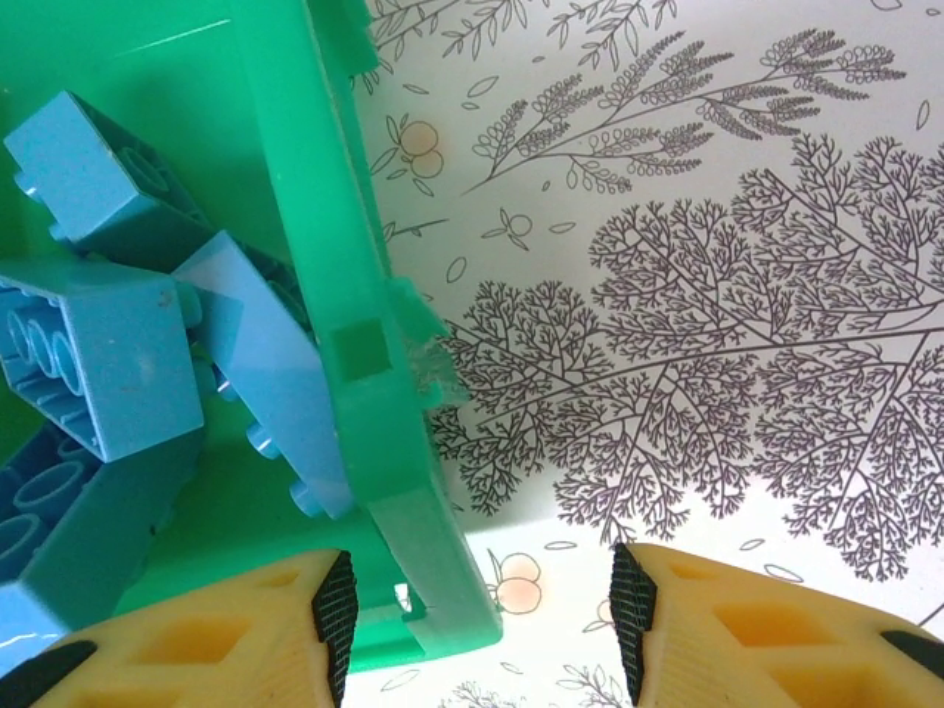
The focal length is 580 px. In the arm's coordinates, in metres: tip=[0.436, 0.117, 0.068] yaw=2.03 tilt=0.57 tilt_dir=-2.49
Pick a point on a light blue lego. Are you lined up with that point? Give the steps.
Light blue lego: at (257, 339)
Going straight down, the gripper lands at: (483, 572)
Gap right in the picture ≈ -0.048 m
Gap up in the picture ≈ 0.043 m
Picture right, in the arm's axes = (cos(yaw), sin(yaw)) = (cos(2.03), sin(2.03)) = (-0.443, 0.896)
Picture up, in the arm's axes = (-sin(yaw), cos(yaw)) = (-0.896, -0.443)
Move = gap right × picture right + gap up × picture up = -0.048 × (-0.443, 0.896) + 0.043 × (-0.896, -0.443) = (-0.017, -0.062) m
Target = tip + move = (0.436, 0.117) + (-0.017, -0.062) = (0.419, 0.055) m
Distance to move = √((-0.017)² + (-0.062)²) = 0.064 m
Lined up (within 0.02 m)? 0.064 ≥ 0.02, so no
